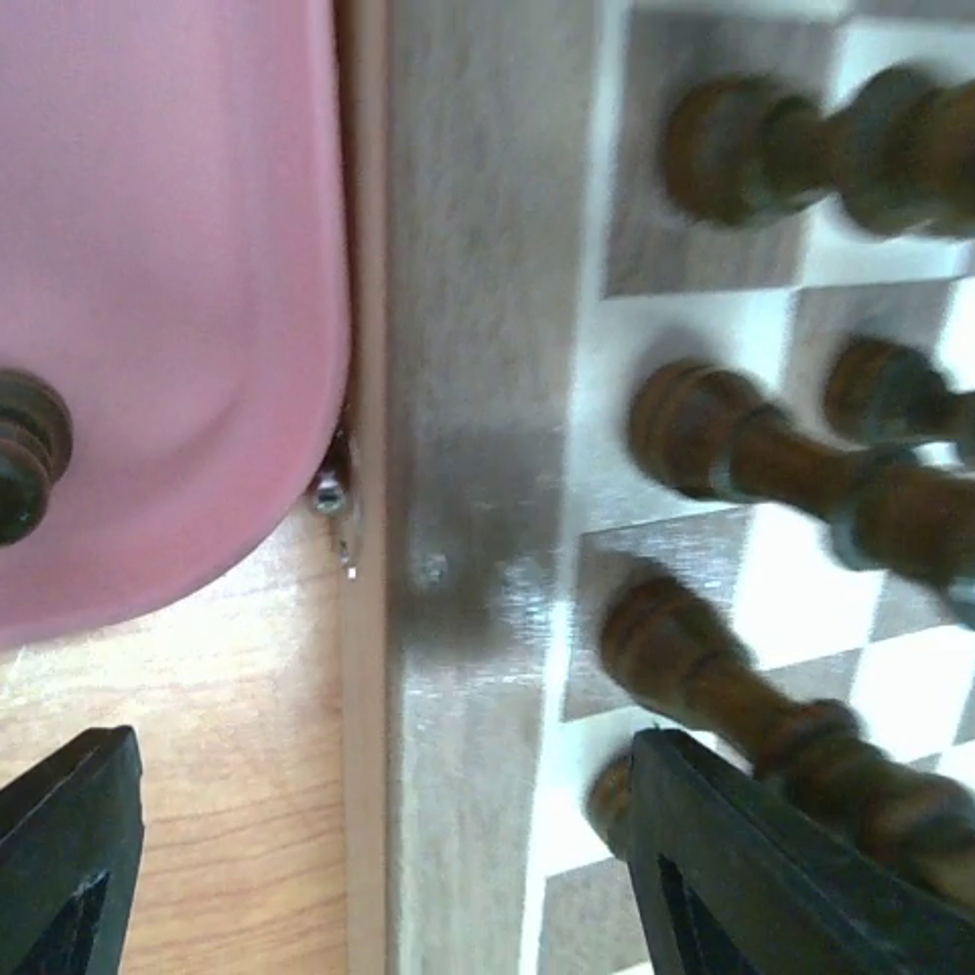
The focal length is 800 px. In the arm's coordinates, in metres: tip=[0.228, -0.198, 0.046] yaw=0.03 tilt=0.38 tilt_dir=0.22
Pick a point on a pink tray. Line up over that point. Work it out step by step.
Pink tray: pixel (84, 193)
Spot straight below the gripper: (306, 636)
Error right in the image: about -0.025 m
Error up in the image: about 0.066 m
Image right, in the arm's axes = (cos(yaw), sin(yaw)) = (cos(0.03), sin(0.03)) = (1.000, 0.030)
Image up, in the arm's axes = (-sin(yaw), cos(yaw)) = (-0.030, 1.000)
Move = error right * image right + error up * image up = -0.025 * (1.000, 0.030) + 0.066 * (-0.030, 1.000) = (-0.027, 0.065) m
Target = tip + move = (0.228, -0.198) + (-0.027, 0.065) = (0.201, -0.133) m
Distance to move = sqrt((-0.027)^2 + 0.065^2) = 0.070 m
Lined up before moving (within 0.02 m)? 0.070 >= 0.02, so no
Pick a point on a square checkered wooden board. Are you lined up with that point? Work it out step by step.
Square checkered wooden board: pixel (764, 303)
Spot straight below the gripper: (306, 636)
Error right in the image: about 0.056 m
Error up in the image: about 0.052 m
Image right, in the arm's axes = (cos(yaw), sin(yaw)) = (cos(0.03), sin(0.03)) = (1.000, 0.030)
Image up, in the arm's axes = (-sin(yaw), cos(yaw)) = (-0.030, 1.000)
Move = error right * image right + error up * image up = 0.056 * (1.000, 0.030) + 0.052 * (-0.030, 1.000) = (0.054, 0.054) m
Target = tip + move = (0.228, -0.198) + (0.054, 0.054) = (0.282, -0.144) m
Distance to move = sqrt(0.054^2 + 0.054^2) = 0.076 m
Lined up (within 0.02 m)? 0.076 >= 0.02, so no
